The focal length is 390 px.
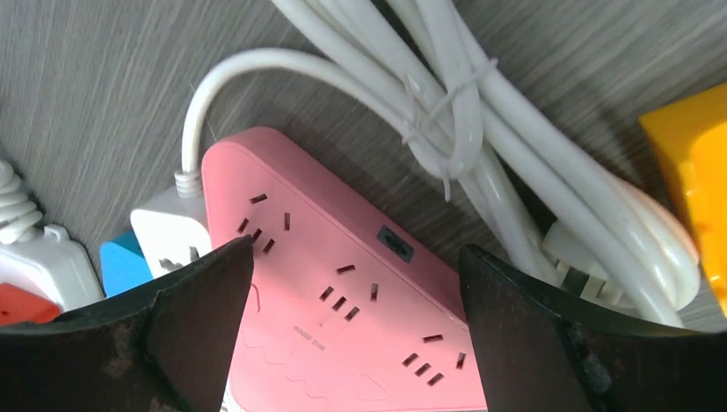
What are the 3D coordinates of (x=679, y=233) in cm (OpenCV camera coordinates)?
(8.3, 0.7, 10.0)

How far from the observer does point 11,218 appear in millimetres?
250

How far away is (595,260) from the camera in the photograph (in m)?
0.112

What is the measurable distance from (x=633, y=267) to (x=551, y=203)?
26 mm

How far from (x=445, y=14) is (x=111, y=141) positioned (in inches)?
7.67

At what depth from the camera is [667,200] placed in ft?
0.402

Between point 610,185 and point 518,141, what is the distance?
0.025 m

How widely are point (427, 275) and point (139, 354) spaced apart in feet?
0.316

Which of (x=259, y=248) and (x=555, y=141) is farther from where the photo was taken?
(x=259, y=248)

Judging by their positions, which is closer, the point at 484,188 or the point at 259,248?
the point at 484,188

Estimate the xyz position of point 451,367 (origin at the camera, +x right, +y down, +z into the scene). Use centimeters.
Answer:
(3.3, 6.1, 14.4)

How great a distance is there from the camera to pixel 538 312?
0.082m

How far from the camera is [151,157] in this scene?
203 millimetres

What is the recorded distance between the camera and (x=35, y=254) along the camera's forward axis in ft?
0.834

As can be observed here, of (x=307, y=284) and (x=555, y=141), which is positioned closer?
(x=555, y=141)

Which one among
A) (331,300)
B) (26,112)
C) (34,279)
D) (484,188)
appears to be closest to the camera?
(484,188)

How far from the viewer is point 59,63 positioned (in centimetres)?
19.5

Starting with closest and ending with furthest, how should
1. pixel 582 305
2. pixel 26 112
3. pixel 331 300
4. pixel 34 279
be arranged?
pixel 582 305 → pixel 331 300 → pixel 26 112 → pixel 34 279

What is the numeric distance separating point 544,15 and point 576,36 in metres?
0.011

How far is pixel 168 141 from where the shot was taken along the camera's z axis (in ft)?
0.633

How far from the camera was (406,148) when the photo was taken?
149mm

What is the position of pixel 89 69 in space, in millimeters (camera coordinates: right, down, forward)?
(-137, -68, 190)

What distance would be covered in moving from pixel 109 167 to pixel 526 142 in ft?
0.732
